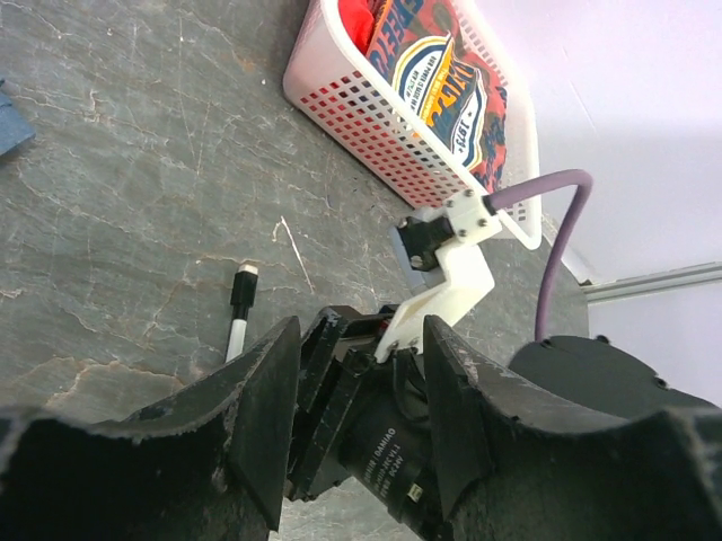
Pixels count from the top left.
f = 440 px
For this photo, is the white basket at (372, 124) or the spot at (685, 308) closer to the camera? the white basket at (372, 124)
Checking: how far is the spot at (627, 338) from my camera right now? 90.3 cm
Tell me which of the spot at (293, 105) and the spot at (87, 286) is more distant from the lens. the spot at (293, 105)
